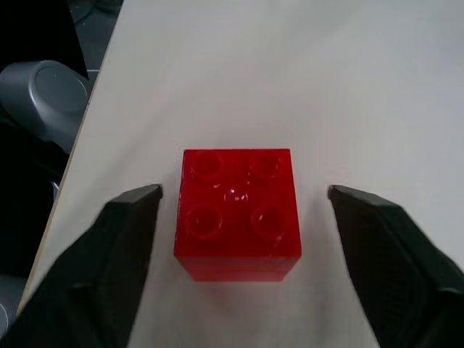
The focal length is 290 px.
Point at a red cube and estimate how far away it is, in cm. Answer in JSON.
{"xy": [238, 210], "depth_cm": 7.8}
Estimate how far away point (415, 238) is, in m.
0.063
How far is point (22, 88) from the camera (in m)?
0.283
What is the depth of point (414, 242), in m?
0.062
